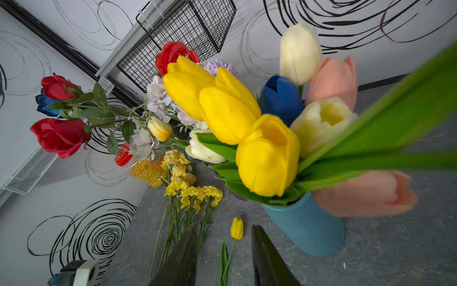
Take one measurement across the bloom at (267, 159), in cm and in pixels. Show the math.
Real size ~ 3.8 cm
Endpoints: (246, 187), (291, 130)
Size in pixels = sqrt((291 - 246)**2 + (187 - 130)**2) = 73 px
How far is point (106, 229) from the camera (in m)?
0.700
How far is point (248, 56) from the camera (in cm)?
48.9
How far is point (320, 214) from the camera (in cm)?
19.2
